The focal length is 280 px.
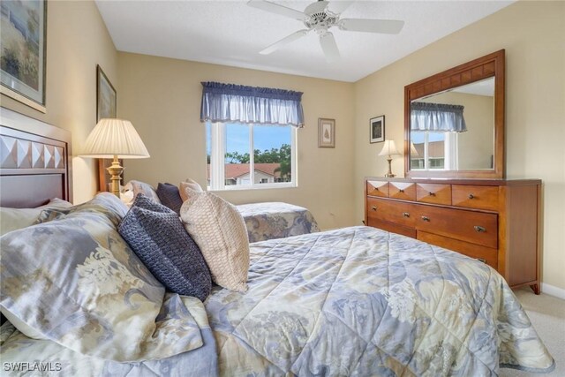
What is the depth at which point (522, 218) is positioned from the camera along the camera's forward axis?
227cm

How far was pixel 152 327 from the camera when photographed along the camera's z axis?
2.52ft

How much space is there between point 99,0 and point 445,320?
133 inches

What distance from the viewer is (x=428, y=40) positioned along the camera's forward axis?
3.25 meters

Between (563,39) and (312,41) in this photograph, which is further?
(312,41)

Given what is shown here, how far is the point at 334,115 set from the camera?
4.64 meters

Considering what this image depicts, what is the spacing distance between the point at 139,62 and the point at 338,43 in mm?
2489

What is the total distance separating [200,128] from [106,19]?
1508 mm

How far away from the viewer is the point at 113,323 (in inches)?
28.1

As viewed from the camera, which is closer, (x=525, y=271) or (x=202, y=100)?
(x=525, y=271)

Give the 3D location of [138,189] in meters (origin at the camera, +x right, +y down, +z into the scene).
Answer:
(-1.22, 0.01, 2.35)

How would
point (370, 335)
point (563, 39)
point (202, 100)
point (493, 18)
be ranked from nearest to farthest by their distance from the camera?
point (370, 335)
point (563, 39)
point (493, 18)
point (202, 100)

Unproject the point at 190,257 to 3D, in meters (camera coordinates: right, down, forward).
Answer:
(-0.34, 0.26, 1.03)

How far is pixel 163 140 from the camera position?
3.67 metres

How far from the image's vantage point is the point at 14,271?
65 cm

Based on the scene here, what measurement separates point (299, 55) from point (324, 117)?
120 cm

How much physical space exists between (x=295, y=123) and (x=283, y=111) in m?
0.25

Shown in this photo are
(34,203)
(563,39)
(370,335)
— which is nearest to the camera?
(370,335)

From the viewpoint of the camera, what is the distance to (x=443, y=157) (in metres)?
3.20

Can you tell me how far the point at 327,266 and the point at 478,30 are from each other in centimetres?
309

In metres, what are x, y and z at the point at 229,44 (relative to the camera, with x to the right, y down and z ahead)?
(-0.63, -1.70, 3.29)

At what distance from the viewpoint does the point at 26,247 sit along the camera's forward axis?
680 millimetres

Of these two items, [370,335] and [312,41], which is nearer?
[370,335]
